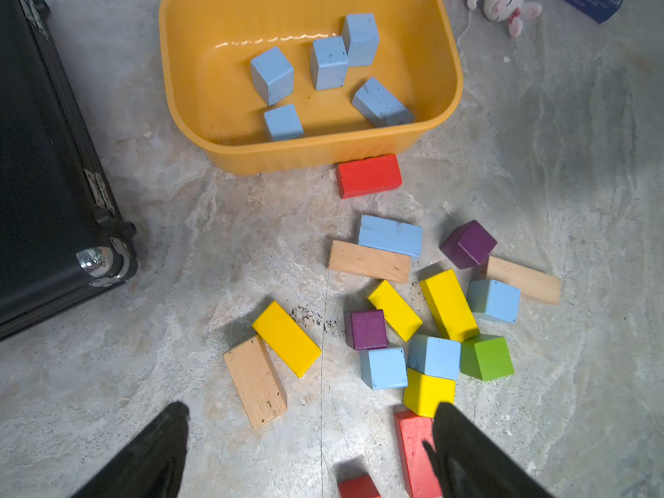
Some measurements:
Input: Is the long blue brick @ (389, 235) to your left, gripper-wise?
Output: No.
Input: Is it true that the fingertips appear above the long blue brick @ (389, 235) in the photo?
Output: No.
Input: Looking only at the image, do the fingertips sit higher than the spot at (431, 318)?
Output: No.
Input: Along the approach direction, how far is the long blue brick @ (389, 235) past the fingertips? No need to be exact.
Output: 18 centimetres.
